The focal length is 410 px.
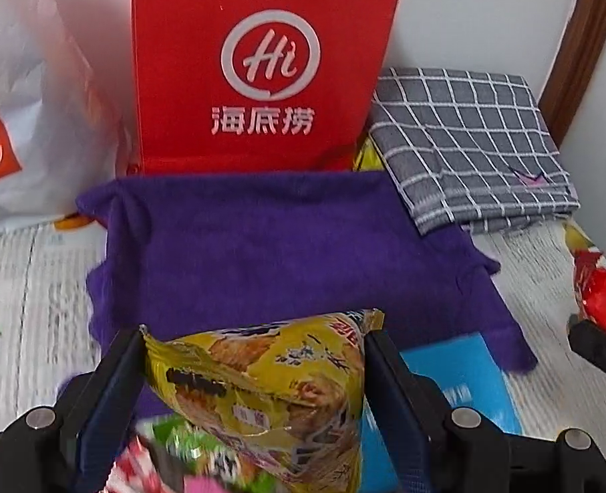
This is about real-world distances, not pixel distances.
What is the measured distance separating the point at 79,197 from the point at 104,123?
0.07 m

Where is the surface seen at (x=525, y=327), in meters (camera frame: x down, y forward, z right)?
(0.084, 0.377, 0.232)

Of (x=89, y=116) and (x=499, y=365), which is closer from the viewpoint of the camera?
(x=89, y=116)

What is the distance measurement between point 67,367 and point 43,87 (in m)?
0.21

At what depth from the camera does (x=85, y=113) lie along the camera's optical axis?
11.79 inches

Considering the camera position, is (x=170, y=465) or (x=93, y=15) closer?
(x=170, y=465)

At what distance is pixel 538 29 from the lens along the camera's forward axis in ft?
1.75

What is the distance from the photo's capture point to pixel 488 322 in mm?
335

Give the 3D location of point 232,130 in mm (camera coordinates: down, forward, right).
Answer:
(-106, 364, -64)

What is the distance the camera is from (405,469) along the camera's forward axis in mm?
75

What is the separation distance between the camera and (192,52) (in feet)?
0.96

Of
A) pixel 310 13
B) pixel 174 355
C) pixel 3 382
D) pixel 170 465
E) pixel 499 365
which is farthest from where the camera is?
pixel 499 365

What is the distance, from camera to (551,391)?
0.33 metres

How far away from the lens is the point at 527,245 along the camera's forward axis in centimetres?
47.4

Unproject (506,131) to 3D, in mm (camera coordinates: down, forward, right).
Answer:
(-161, 530, 299)

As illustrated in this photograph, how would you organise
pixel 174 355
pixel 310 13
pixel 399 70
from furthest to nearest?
pixel 399 70 > pixel 310 13 > pixel 174 355

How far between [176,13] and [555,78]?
67.0cm

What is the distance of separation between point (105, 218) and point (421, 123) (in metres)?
0.38

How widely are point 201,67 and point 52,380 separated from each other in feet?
0.89

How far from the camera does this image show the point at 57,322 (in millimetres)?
278

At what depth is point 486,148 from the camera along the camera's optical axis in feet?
1.64

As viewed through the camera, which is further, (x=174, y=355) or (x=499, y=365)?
(x=499, y=365)

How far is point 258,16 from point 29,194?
0.24 m
